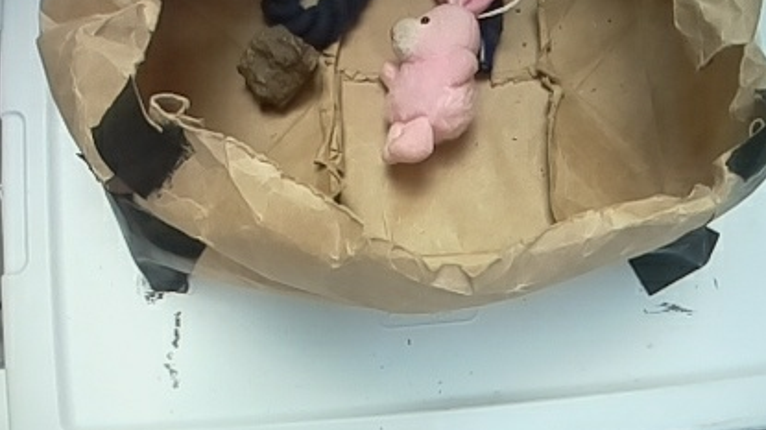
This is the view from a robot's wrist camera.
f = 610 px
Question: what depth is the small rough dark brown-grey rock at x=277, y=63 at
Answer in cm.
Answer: about 27.4 cm

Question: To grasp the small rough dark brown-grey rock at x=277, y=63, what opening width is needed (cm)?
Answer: about 3.0 cm

